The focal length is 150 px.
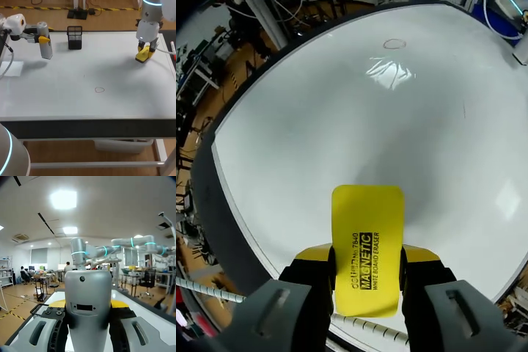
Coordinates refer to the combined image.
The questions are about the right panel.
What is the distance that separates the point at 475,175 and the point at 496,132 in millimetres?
84

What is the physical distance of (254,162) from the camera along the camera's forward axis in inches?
7.49

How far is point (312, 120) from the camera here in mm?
183

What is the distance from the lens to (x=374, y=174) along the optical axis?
16.0cm

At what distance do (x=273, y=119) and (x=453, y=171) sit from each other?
24.7 centimetres

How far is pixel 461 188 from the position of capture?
0.464 ft

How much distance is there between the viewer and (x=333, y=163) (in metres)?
0.169

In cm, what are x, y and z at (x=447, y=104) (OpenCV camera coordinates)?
(12.1, -9.5, 15.8)

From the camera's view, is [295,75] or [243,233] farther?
[295,75]

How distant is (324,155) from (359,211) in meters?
0.099

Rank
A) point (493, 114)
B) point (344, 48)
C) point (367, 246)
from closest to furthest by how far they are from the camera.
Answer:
point (367, 246) → point (493, 114) → point (344, 48)

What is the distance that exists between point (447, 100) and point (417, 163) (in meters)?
0.104

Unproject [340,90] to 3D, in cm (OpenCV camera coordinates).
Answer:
(-1.7, -11.3, 18.3)

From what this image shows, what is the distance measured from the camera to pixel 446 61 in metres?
0.167

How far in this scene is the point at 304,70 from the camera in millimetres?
203

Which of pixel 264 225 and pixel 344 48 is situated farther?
pixel 344 48

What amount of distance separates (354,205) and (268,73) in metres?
0.309

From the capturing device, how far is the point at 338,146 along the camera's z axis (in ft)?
0.561

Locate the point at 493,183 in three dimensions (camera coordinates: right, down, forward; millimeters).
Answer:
(177, 8, 133)

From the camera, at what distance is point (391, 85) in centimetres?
17.3

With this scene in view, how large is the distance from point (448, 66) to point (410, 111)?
5.08 inches

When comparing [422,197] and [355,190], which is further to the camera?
[422,197]

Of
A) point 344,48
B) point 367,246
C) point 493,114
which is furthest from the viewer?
point 344,48
